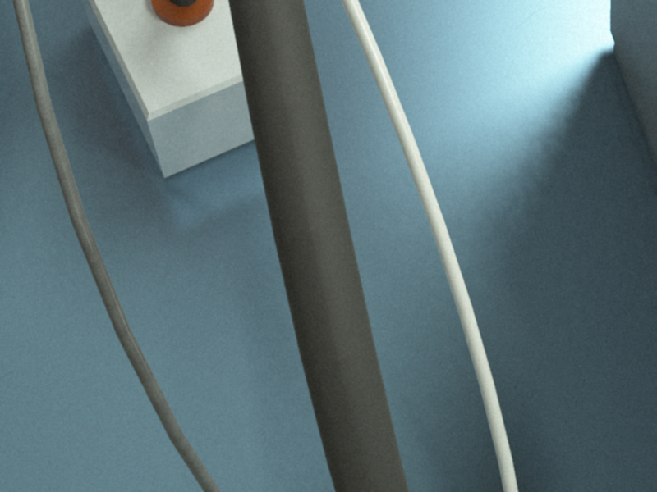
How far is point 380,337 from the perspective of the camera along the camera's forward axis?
51.2cm

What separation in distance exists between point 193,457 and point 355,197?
26.9 centimetres

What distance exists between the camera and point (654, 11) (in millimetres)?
441

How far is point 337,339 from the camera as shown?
0.20m

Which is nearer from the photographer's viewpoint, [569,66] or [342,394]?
[342,394]

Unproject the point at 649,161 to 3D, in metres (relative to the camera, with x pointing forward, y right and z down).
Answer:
(0.542, 0.147, -0.038)

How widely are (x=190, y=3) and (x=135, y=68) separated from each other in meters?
0.04

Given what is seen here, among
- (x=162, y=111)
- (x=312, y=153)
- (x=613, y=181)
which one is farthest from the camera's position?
(x=613, y=181)

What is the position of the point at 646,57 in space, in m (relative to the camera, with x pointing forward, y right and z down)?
(0.484, 0.130, -0.077)

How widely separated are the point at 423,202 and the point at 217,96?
139 mm

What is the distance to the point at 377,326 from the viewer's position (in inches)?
20.23

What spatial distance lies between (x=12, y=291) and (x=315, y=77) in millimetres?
344

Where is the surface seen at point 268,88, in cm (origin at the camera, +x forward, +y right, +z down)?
(20.2, -1.0, -2.7)

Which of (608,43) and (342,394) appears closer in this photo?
(342,394)

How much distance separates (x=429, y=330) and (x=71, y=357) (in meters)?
0.15

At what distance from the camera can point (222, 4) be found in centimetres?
49.9

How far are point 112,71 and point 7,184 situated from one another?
0.07m

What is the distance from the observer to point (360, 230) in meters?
0.53

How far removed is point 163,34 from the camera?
0.49 meters

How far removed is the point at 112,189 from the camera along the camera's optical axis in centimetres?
53.6

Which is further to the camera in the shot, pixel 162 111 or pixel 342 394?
pixel 162 111

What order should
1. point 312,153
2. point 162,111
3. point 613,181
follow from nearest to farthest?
point 312,153 → point 162,111 → point 613,181

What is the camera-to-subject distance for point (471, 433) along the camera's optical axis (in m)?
0.50
